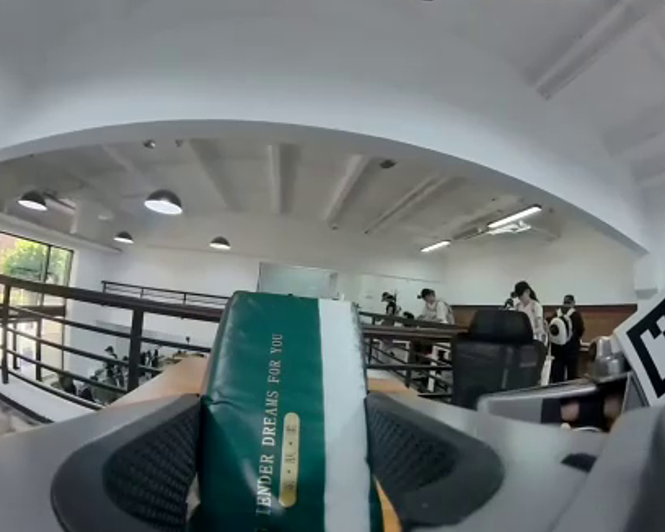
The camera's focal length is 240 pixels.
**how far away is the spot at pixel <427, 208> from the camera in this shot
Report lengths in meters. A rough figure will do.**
Estimated at 5.79 meters.

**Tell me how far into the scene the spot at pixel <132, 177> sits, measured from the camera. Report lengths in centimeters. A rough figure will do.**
432 centimeters.

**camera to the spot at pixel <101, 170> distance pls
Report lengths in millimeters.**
3820 millimeters or so.

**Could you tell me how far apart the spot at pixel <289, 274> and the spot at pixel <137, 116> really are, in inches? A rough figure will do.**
Looks like 248 inches.

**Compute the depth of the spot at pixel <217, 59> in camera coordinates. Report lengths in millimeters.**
1417 millimeters or so.

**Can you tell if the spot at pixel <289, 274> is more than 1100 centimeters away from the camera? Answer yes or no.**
no

